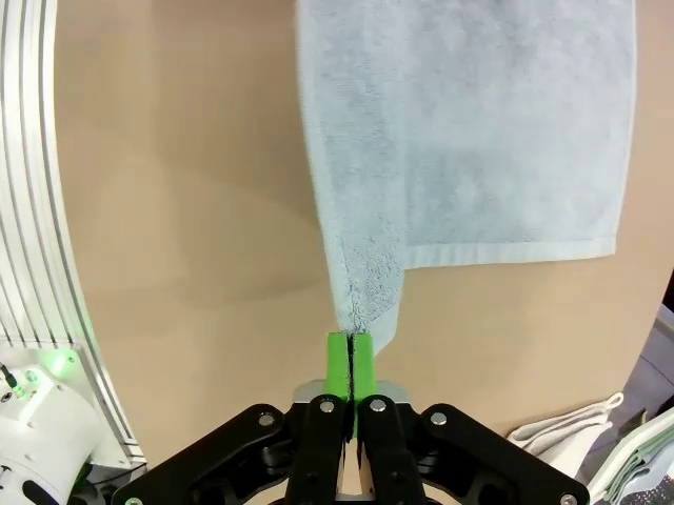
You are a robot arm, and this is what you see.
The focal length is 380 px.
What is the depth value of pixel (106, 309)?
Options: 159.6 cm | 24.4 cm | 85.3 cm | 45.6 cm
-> 24.4 cm
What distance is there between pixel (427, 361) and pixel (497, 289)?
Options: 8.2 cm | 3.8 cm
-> 8.2 cm
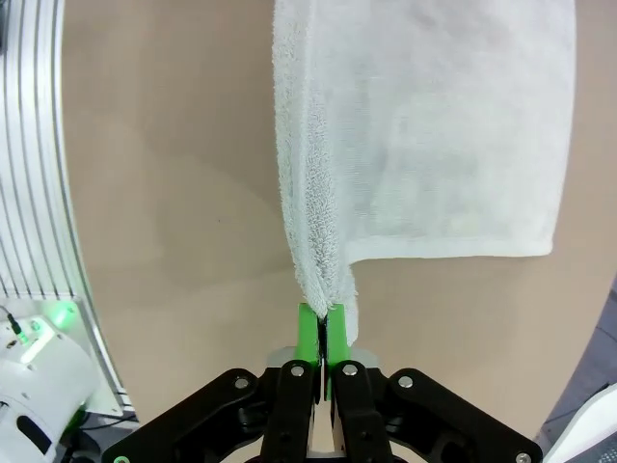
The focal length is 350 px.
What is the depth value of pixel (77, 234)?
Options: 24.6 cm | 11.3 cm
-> 24.6 cm
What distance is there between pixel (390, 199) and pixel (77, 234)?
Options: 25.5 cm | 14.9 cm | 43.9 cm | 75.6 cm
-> 25.5 cm
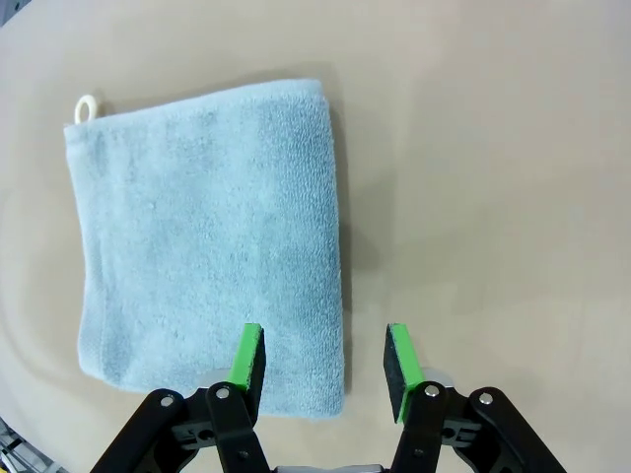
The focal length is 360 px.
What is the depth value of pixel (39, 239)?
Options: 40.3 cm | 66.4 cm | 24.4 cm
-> 24.4 cm
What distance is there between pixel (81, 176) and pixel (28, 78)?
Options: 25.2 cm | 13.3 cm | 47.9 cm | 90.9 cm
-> 13.3 cm
